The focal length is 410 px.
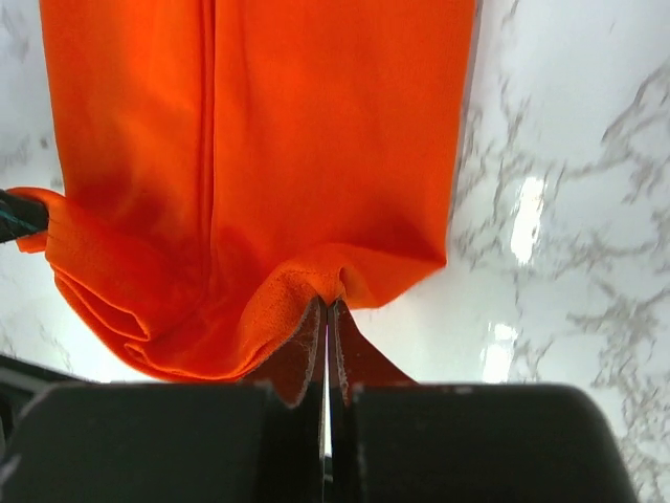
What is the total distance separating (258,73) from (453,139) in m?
0.10

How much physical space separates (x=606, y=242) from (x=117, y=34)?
0.26 meters

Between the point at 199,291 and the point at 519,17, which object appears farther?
the point at 199,291

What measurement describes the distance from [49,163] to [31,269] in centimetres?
7.9

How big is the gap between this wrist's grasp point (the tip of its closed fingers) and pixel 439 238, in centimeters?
6.8

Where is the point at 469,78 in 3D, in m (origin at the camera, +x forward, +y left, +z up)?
(0.170, -0.057, 0.073)

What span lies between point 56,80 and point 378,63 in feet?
0.59

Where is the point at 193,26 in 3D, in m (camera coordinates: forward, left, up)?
(0.197, 0.068, 0.109)

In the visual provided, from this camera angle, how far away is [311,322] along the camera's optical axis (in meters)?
0.12

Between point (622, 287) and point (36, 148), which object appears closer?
point (622, 287)

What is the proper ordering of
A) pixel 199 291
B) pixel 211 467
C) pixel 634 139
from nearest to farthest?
1. pixel 211 467
2. pixel 634 139
3. pixel 199 291

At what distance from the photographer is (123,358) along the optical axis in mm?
202

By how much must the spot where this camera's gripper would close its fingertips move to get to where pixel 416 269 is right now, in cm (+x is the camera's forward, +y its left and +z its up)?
(4.0, -4.0, 1.3)

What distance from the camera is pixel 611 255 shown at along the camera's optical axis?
170 millimetres

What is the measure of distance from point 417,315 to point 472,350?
3.1 centimetres

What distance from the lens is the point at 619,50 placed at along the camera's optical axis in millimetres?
153

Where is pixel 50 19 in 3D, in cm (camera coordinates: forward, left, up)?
(21.4, 14.9, 12.3)

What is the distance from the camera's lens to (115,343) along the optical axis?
202 mm

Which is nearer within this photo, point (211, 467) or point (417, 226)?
point (211, 467)

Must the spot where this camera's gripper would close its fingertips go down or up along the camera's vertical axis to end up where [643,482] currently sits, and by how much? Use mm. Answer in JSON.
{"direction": "down", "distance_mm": 87}

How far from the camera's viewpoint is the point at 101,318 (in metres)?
0.19

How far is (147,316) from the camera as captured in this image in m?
0.20

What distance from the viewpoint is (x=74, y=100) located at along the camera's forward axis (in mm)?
228

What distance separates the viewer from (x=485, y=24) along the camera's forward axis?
6.44 inches

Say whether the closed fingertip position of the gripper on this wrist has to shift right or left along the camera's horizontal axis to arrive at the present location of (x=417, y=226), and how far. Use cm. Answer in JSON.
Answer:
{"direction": "right", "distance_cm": 4.0}

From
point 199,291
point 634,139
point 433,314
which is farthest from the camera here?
point 199,291

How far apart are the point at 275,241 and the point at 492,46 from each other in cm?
13.0
